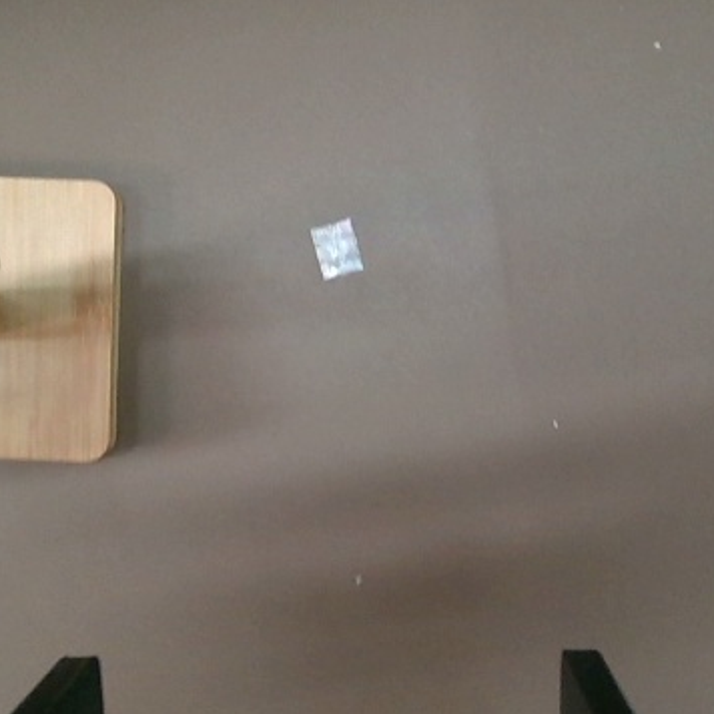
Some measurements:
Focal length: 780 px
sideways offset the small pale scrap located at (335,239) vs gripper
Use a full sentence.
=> Laterally, the small pale scrap located at (335,239) lies away from the gripper tips by 0.7 inches to the left.
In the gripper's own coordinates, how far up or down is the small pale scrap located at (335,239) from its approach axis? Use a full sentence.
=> The up/down offset of the small pale scrap located at (335,239) from the tool axis, in the gripper frame, is 4.6 inches up.
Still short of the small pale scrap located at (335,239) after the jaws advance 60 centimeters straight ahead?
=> No.
